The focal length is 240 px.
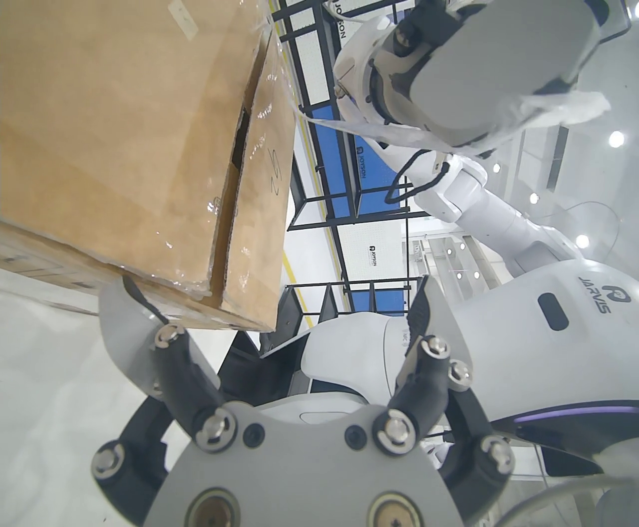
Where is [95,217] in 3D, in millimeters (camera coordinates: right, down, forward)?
(-78, -19, 85)

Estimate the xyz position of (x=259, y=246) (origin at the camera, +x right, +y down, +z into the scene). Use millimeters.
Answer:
(-39, -18, 206)

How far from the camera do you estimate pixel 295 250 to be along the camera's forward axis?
239.0 cm

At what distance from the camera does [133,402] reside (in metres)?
0.256

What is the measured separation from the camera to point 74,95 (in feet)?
0.254

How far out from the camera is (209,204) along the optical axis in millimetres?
145

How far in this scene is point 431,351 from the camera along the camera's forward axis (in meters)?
0.078

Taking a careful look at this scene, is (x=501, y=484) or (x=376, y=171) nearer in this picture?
(x=501, y=484)

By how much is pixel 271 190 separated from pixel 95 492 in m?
0.341

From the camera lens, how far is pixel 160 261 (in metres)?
0.111

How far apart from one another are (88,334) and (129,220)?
20.1 cm

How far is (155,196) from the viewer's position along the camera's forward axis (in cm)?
11.0

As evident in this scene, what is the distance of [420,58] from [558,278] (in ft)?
1.388

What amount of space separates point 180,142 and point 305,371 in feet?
1.683

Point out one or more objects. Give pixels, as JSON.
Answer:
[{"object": "thin clear tape strip", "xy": [349, 129]}]

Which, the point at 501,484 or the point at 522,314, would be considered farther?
the point at 522,314

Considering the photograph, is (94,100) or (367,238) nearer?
(94,100)

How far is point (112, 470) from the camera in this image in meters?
0.054
